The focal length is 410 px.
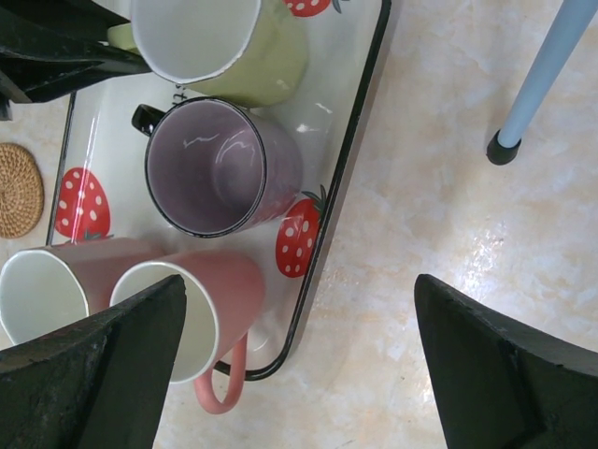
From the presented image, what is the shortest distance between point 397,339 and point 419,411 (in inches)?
2.41

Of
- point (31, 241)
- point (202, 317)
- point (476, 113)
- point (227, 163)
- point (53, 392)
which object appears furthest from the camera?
point (31, 241)

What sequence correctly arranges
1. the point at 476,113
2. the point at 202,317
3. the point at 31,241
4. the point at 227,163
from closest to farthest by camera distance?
1. the point at 202,317
2. the point at 476,113
3. the point at 227,163
4. the point at 31,241

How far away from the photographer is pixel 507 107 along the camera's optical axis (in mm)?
282

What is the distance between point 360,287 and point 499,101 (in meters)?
0.173

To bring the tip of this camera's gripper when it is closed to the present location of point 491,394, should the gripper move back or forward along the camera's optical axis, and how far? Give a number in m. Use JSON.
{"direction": "back", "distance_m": 0.062}

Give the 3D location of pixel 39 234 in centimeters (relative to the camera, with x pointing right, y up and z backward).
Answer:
(-27.1, -1.0, -42.7)

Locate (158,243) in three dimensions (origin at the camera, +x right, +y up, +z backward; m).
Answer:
(-0.130, -0.018, -0.378)

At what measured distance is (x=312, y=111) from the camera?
321 mm

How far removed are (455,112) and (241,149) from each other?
0.555 feet

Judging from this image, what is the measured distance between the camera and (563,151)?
0.895ft

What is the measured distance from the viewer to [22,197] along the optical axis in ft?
1.390

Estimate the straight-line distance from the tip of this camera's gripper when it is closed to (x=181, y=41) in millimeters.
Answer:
172

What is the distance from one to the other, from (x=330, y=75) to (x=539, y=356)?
0.917 ft

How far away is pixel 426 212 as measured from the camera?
0.305 metres

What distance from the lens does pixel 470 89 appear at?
0.945 ft

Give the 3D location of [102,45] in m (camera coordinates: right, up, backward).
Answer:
(-0.116, 0.105, -0.240)

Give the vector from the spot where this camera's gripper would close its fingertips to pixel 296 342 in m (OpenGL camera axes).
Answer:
(-0.002, -0.080, -0.198)

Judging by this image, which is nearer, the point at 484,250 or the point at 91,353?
the point at 91,353

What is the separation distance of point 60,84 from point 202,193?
0.116m

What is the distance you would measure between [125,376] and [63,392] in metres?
0.025

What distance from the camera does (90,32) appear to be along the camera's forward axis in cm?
24.6

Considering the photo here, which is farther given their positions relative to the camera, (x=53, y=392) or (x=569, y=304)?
(x=569, y=304)

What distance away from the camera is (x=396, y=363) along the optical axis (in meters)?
0.323

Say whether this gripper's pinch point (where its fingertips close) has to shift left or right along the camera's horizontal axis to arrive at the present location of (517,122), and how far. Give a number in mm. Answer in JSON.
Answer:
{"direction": "right", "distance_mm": 129}

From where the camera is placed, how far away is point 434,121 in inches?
11.72

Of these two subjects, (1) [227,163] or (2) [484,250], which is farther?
(1) [227,163]
